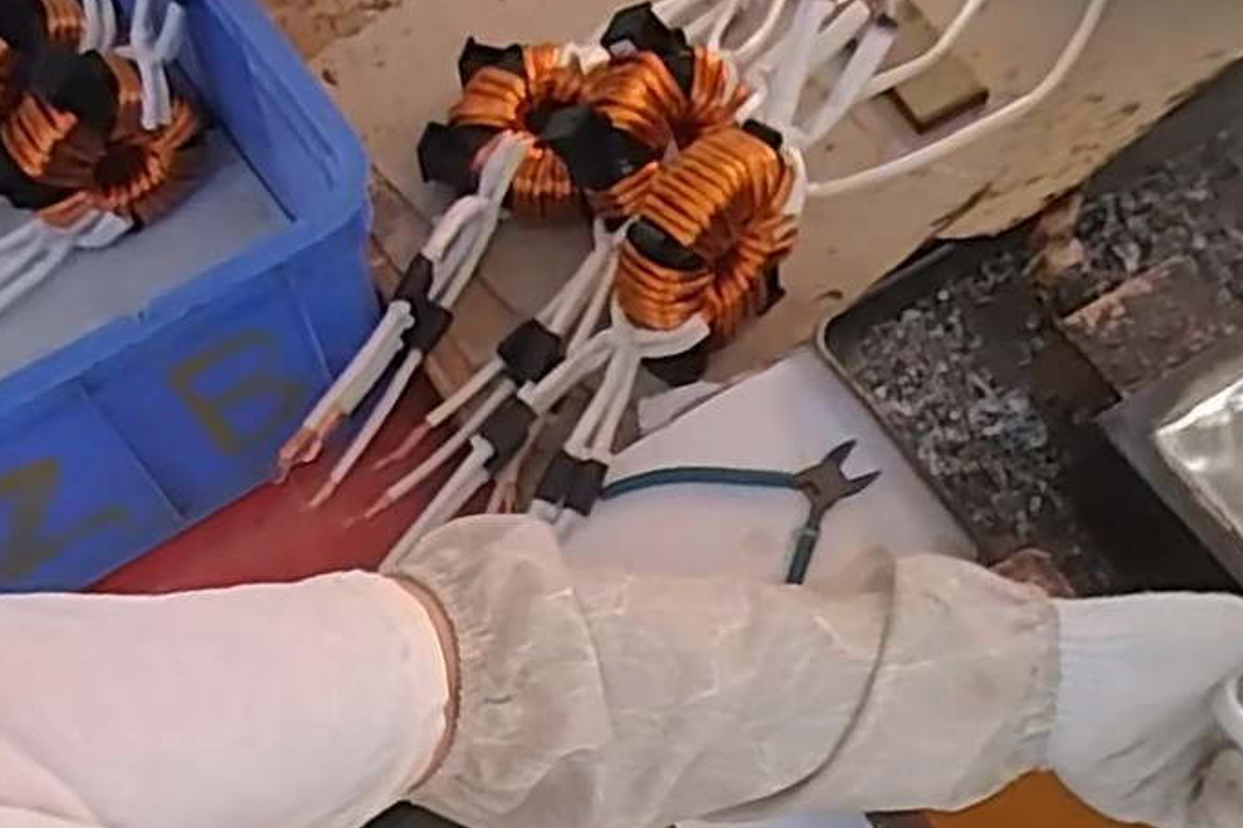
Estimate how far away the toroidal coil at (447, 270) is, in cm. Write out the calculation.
Edges: (538, 49), (317, 504)
Physical span ≈ 31.3 cm
Span in pixels = √((538 − 317)² + (504 − 49)²) = 506 px
Focal length ≈ 1230 px
Distance from the camera = focal length × physical span ÷ span in pixels = 1230 × 31.3 ÷ 506 = 76.1 cm
